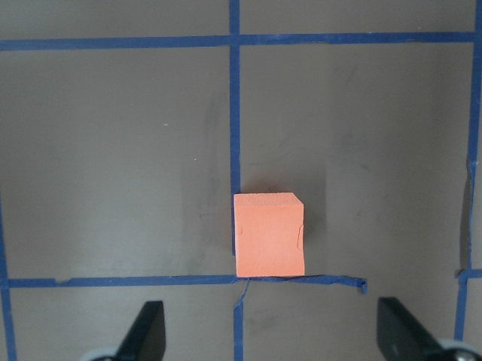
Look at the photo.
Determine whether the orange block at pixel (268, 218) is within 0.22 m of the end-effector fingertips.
Yes.
